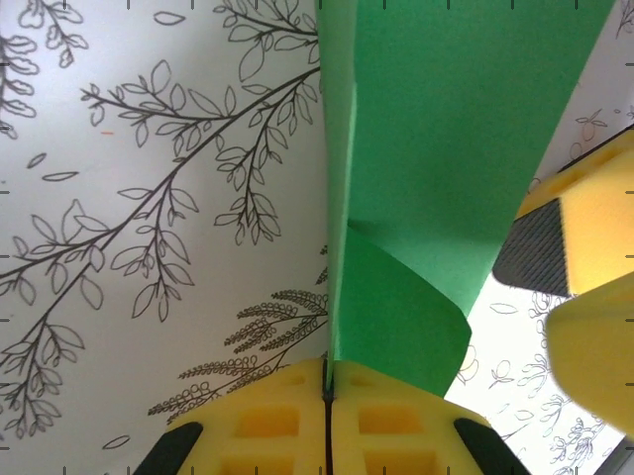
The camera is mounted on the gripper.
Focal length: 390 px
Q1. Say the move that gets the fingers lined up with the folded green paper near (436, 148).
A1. Right by 3.0 cm, up by 4.7 cm.

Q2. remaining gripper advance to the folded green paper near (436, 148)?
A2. Approximately 3.8 cm.

